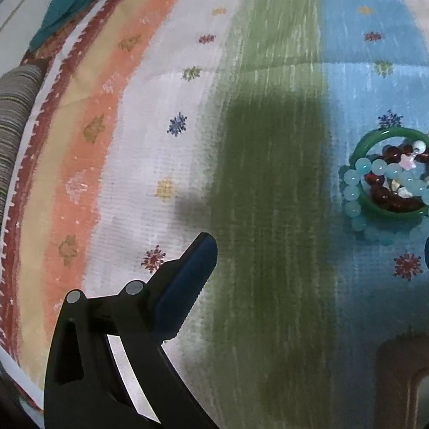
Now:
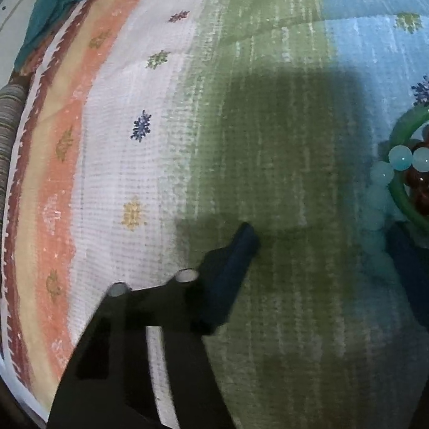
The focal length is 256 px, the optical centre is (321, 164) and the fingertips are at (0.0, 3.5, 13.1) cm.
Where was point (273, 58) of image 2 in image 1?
[283, 87]
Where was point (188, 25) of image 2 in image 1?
[215, 48]
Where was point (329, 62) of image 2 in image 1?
[322, 94]
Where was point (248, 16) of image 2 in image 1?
[265, 50]
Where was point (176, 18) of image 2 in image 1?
[204, 40]
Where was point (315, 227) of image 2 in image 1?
[303, 204]
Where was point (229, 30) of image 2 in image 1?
[249, 59]
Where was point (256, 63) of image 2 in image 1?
[270, 89]
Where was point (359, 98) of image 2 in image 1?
[340, 122]
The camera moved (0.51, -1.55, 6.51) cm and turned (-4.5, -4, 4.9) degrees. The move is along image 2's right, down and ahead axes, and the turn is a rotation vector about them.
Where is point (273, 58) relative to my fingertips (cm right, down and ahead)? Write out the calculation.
Match in image 1: (283, 87)
Lens distortion: too large to triangulate
Estimated depth ≈ 15.2 cm
Right of the camera ≈ -3.1 cm
Down from the camera ≈ -6.8 cm
From the fingertips = (right, down, depth) − fingertips = (-3.1, -6.8, 15.2) − (0.0, 3.5, 13.1) = (-3.1, -10.3, 2.1) cm
Between the fingers? no
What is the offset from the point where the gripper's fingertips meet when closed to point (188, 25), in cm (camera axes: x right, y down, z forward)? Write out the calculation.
Match in image 1: (215, 48)
Lens distortion: too large to triangulate
Estimated depth ≈ 17.4 cm
Right of the camera ≈ -11.5 cm
Down from the camera ≈ -12.0 cm
From the fingertips = (right, down, depth) − fingertips = (-11.5, -12.0, 17.4) − (0.0, 3.5, 13.1) = (-11.5, -15.5, 4.3) cm
Between the fingers? no
